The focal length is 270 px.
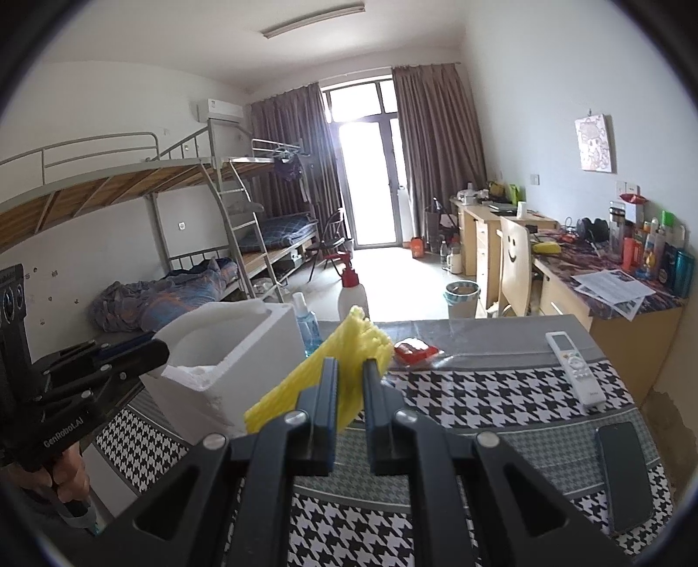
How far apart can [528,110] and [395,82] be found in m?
2.244

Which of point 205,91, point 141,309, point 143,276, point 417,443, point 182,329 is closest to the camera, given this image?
point 417,443

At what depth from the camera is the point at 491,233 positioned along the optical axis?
155.2 centimetres

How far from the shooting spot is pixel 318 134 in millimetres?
3369

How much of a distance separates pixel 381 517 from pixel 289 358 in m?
0.221

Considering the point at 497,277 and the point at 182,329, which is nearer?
the point at 182,329

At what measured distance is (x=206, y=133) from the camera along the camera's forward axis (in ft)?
8.441

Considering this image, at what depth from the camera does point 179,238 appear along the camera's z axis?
2.488m

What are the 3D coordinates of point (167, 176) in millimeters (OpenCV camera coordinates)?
(-1494, -990, 1656)

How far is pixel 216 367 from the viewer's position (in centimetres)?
22.8

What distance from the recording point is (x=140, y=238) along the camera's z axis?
6.489 feet

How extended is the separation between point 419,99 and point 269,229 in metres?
2.787

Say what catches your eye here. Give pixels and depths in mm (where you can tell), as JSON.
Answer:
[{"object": "yellow foam mesh sleeve", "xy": [344, 370]}, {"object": "houndstooth-covered table", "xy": [480, 392], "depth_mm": 346}]

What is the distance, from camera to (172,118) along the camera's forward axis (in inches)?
82.36

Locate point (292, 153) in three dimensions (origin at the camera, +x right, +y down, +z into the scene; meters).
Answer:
(-0.686, -1.720, 2.827)

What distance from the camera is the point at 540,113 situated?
1.189 meters

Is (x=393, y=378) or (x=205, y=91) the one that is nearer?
(x=393, y=378)

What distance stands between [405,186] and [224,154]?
267.1cm
